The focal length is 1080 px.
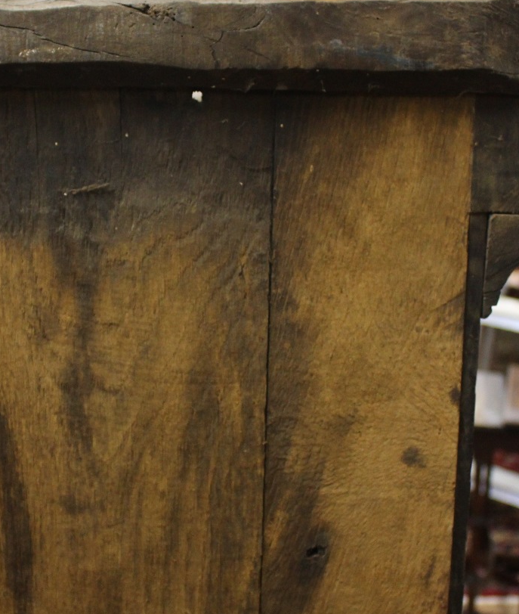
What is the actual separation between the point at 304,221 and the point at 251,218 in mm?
55

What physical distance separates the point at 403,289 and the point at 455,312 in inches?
2.4

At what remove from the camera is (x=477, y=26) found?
1049mm

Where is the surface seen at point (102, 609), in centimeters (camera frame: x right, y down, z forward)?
(-17, 32, 115)

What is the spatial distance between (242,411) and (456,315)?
0.81ft

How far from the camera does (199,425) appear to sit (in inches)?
44.6

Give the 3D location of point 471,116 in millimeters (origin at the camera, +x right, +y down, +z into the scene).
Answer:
(217, -194, 1115)

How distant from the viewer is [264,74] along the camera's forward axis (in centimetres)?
105

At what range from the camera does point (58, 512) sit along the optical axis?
1.13m

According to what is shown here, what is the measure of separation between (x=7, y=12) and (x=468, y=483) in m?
0.68

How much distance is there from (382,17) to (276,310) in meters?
0.31

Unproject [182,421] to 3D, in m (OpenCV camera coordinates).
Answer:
(-0.08, 0.12, 1.13)

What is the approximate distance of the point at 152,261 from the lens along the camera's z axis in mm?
1111

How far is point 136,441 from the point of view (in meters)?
1.13

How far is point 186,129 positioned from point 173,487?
1.22ft

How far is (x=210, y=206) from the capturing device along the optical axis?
43.5 inches

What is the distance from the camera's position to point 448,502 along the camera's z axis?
1.17m

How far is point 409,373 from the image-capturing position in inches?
44.9
